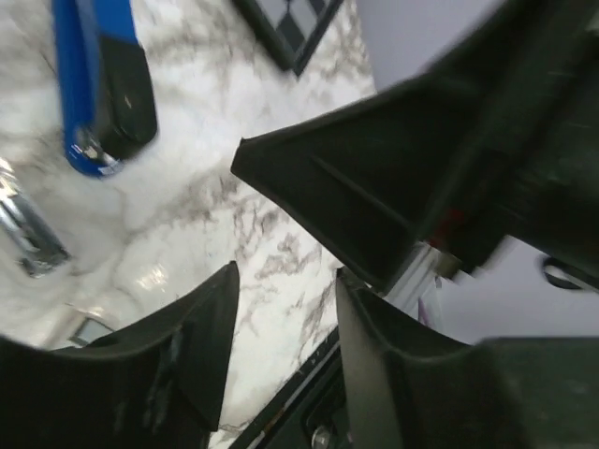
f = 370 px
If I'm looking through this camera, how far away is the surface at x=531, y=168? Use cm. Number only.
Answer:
10.5
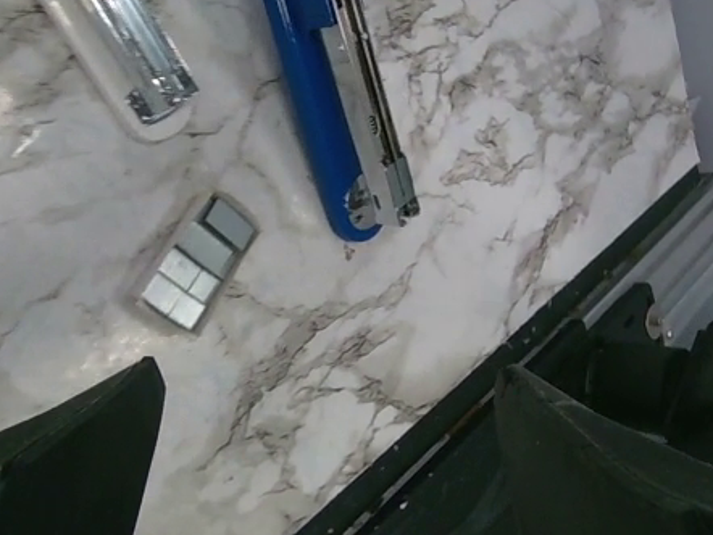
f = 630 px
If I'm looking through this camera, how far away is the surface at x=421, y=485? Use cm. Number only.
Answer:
36.1
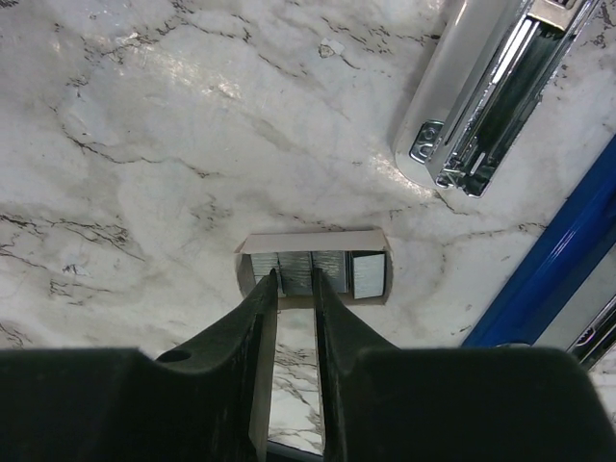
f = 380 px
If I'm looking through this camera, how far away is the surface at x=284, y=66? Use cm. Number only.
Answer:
11.8
